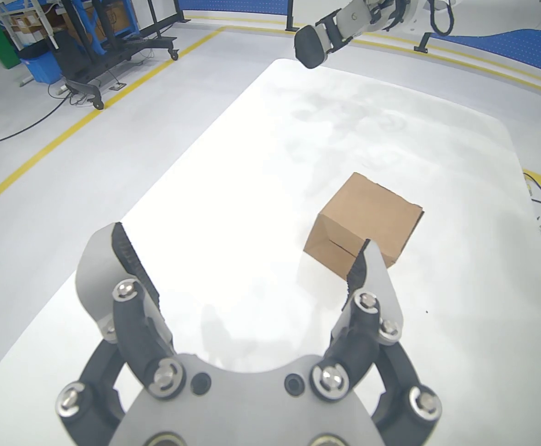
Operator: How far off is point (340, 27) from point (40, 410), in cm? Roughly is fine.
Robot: Roughly 55 cm in a straight line.
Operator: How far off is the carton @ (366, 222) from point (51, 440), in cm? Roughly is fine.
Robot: Roughly 35 cm in a straight line.
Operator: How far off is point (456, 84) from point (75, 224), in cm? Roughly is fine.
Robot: Roughly 300 cm in a straight line.
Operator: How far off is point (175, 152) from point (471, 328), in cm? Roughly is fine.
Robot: Roughly 143 cm in a straight line.
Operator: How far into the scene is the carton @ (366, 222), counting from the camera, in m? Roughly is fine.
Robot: I'd say 0.22 m.
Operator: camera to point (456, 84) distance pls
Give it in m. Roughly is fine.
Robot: Somewhere near 1.92 m.
